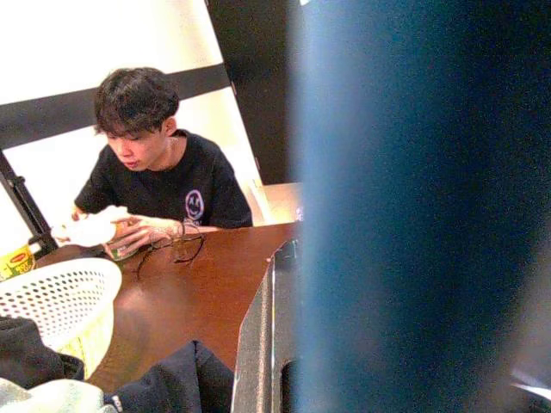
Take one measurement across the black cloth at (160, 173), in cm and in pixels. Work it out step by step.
Real size ≈ 38.7 cm
Opposite edges: (94, 166), (237, 182)
Size in pixels = sqrt((237 - 94)^2 + (182 - 166)^2) = 144 px
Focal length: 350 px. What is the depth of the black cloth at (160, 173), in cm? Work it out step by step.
Depth = focal length * real size / size in pixels = 350 * 38.7 / 144 = 94.1 cm
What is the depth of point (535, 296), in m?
0.097
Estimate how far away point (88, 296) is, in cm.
54.7
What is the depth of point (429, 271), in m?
0.067
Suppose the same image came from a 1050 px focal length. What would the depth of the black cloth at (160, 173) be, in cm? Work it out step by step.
Depth = focal length * real size / size in pixels = 1050 * 38.7 / 144 = 282.2 cm
